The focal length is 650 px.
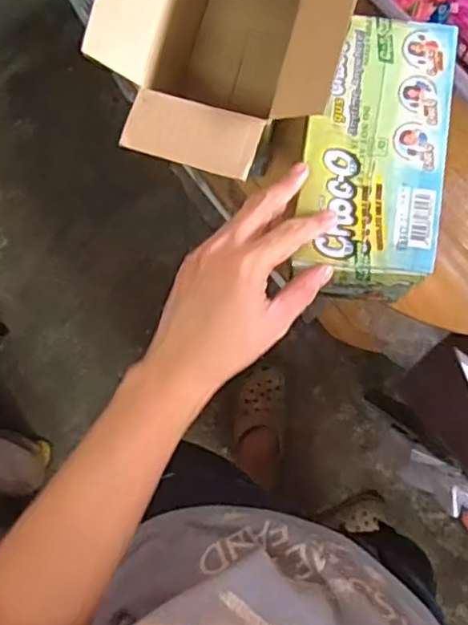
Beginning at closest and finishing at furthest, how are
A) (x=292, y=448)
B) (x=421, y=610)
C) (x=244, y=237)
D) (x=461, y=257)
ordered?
(x=244, y=237) < (x=421, y=610) < (x=461, y=257) < (x=292, y=448)

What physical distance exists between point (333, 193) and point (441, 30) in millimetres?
152

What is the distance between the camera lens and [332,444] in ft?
4.317

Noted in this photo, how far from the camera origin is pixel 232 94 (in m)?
0.629

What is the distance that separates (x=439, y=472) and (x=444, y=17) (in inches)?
20.35

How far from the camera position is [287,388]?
4.157ft

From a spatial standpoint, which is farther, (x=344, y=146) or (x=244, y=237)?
(x=344, y=146)

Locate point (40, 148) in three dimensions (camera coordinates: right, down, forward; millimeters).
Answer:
(-412, -351, 1381)

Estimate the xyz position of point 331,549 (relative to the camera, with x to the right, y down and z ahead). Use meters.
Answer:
(0.075, 0.181, 0.503)

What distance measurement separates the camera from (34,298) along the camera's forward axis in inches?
54.61

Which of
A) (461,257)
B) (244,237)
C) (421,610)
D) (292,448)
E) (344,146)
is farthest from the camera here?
(292,448)

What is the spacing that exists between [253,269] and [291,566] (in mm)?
229

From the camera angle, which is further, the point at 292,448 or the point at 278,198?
the point at 292,448

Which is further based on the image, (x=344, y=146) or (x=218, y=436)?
(x=218, y=436)

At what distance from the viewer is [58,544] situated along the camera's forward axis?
0.370 m

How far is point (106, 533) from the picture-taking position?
384 mm

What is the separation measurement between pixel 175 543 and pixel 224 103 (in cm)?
40.5

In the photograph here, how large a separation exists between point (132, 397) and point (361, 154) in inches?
9.31

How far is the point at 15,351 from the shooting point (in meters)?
1.375

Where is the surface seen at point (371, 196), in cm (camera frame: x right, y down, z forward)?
(10.0, -8.4, 46.0)

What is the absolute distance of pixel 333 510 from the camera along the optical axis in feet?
4.333

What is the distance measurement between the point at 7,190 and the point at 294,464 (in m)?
0.832

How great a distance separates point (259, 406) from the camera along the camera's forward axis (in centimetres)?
128.6
